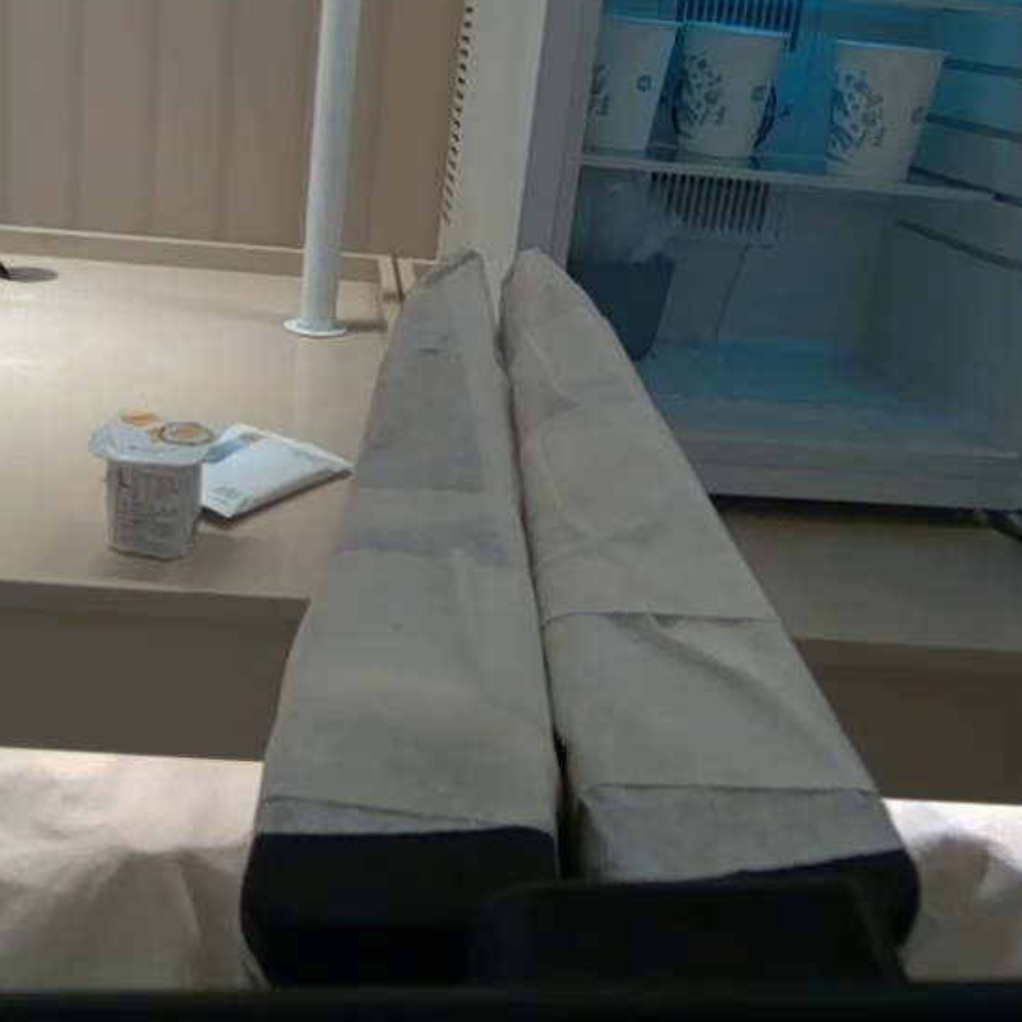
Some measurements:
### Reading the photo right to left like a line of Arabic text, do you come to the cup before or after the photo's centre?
before

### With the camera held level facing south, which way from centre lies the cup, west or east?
west

